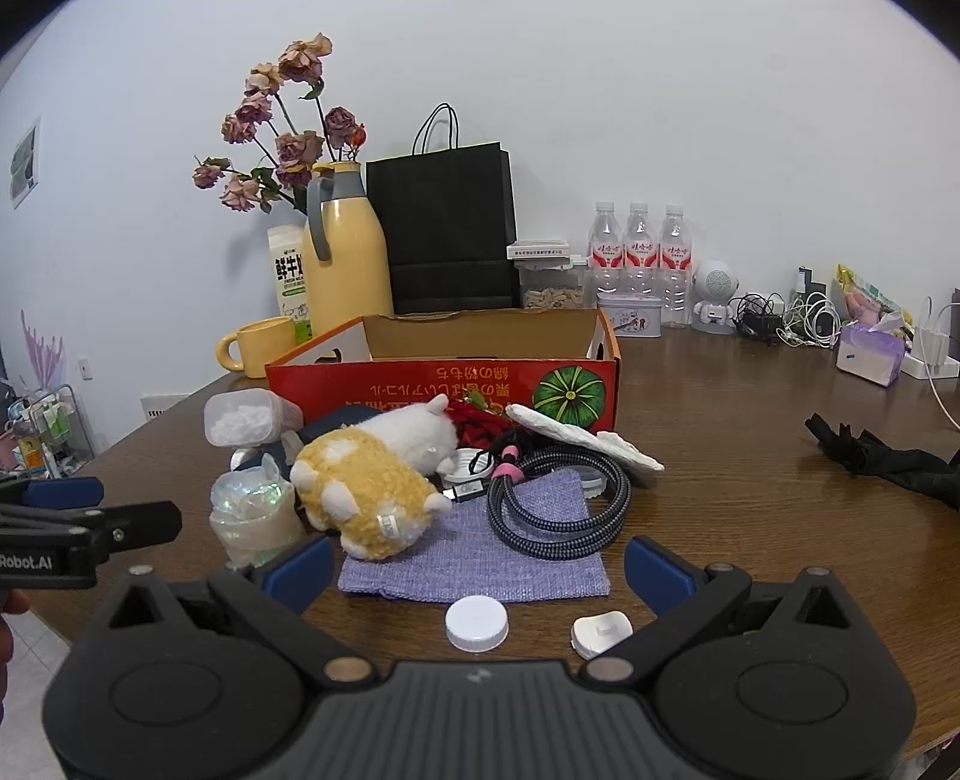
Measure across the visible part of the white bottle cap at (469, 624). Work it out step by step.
Actual size ≈ 3.0 cm
Opposite edges: (444, 624), (509, 624)
Size in pixels = 509 - 444 = 65 px
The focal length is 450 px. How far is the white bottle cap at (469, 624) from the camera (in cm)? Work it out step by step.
Depth = focal length * actual size / size in pixels = 450 * 3.0 / 65 = 20.8 cm
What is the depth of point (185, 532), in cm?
27.6
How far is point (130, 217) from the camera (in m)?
0.880
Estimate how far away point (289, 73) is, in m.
0.439
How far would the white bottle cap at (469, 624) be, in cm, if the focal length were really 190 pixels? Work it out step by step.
Depth = focal length * actual size / size in pixels = 190 * 3.0 / 65 = 8.8 cm
